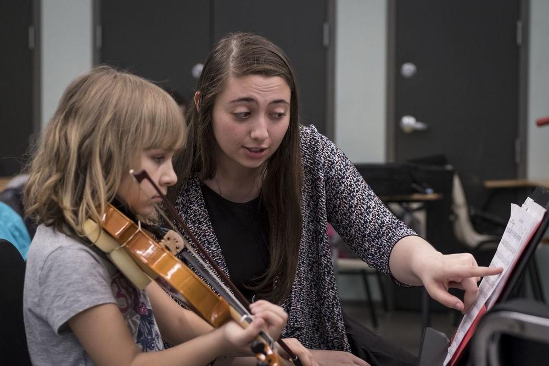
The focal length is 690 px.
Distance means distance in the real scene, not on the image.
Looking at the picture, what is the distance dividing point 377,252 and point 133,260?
610mm

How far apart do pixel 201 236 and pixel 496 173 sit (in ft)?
11.0

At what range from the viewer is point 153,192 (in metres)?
1.03

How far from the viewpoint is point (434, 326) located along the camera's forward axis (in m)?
4.00

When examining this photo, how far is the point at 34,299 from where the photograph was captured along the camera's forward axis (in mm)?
1010

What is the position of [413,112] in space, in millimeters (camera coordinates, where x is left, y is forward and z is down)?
(-896, 4473, -458)

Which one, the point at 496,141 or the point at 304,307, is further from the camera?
the point at 496,141

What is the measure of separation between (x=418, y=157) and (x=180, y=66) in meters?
1.72

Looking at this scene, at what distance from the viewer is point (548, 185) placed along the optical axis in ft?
12.9

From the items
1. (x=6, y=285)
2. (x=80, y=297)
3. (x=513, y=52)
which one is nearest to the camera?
(x=80, y=297)

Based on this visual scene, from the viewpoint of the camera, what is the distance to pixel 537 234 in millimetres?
809

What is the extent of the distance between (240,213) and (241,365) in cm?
35

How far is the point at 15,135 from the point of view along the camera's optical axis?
4.92 meters

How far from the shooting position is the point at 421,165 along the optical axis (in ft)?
12.6

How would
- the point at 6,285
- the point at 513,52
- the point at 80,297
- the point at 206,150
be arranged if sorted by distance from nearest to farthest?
the point at 80,297 < the point at 6,285 < the point at 206,150 < the point at 513,52

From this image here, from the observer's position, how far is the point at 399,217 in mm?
4047

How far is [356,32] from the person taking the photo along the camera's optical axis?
14.9 feet

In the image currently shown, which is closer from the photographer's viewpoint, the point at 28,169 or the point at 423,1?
the point at 28,169

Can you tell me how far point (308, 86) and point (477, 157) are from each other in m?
1.19

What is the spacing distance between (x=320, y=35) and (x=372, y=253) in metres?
3.33

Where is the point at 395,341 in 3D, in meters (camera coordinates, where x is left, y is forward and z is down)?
(-0.63, 3.64, 0.83)

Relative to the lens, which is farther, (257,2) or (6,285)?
(257,2)

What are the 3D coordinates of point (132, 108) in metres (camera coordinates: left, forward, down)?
(0.22, 1.08, -0.12)
